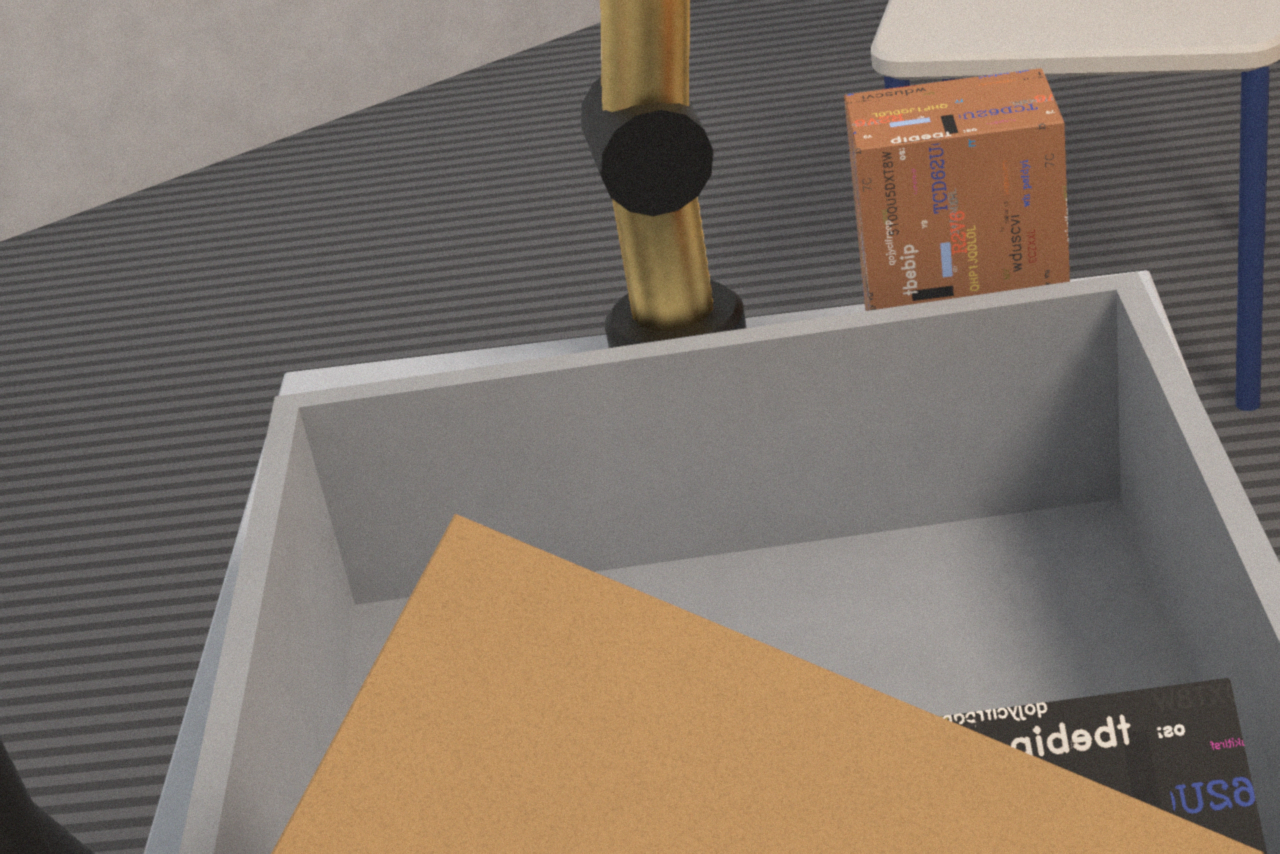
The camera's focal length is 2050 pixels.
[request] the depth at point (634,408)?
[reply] 94.7 cm.
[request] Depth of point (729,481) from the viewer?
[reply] 97.1 cm.
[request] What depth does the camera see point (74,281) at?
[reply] 309.4 cm.
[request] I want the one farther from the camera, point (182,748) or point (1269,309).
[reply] Point (1269,309).
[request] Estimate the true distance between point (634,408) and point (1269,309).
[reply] 179.2 cm.
